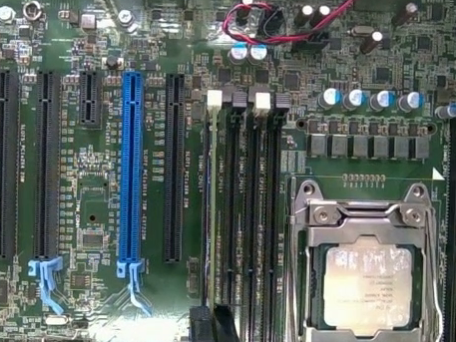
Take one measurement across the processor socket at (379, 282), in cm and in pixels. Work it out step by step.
True size ≈ 7.6 cm
Endpoints: (286, 278), (435, 285)
Size in the image = √((435 - 286)² + (285 - 278)²) = 149 px
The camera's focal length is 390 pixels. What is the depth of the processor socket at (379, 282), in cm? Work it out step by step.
Distance = focal length · true size / size in the image = 390 · 7.6 / 149 = 19.9 cm
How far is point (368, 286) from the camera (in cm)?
19.2
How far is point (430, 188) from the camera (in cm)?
19.9
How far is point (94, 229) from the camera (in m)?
0.20
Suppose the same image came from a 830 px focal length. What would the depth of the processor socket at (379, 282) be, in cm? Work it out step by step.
Distance = focal length · true size / size in the image = 830 · 7.6 / 149 = 42.3 cm
